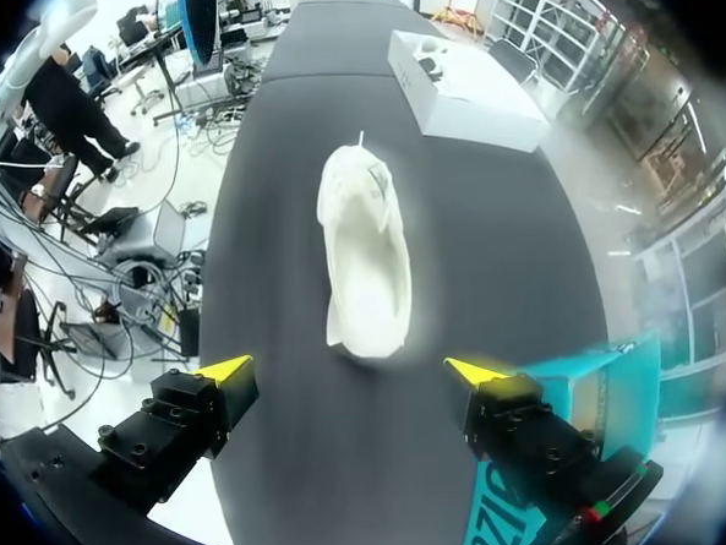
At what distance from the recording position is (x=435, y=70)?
423 mm

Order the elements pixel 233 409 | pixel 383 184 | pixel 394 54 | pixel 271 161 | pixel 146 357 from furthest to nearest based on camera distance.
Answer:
pixel 146 357 → pixel 394 54 → pixel 271 161 → pixel 383 184 → pixel 233 409

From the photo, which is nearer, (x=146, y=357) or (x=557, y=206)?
(x=557, y=206)

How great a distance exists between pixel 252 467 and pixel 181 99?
2230 mm

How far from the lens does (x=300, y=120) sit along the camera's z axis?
42.6 cm

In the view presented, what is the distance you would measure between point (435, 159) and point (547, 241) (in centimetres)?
25.7

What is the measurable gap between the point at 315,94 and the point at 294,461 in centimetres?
65.5

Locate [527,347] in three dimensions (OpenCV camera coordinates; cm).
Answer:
(24.5, 11.1, 31.7)

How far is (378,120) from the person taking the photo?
1.440 feet

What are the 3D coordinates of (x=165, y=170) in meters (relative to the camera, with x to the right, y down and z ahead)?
(-1.319, -0.685, 1.268)

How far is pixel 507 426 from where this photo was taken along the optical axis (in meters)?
0.055

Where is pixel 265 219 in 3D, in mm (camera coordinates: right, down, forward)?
(-140, -76, 348)

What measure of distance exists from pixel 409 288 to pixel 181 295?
1028 mm

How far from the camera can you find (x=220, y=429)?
2.76 inches

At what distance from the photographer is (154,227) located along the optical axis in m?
0.779

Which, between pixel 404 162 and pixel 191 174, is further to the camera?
pixel 191 174

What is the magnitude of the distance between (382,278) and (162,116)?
8.049 ft

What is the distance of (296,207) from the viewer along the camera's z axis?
0.358 metres

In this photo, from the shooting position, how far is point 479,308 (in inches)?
13.03

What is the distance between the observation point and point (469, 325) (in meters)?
0.322

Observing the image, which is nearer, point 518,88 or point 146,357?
point 518,88

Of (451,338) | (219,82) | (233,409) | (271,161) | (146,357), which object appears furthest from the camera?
(219,82)

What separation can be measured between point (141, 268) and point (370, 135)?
1.069 meters
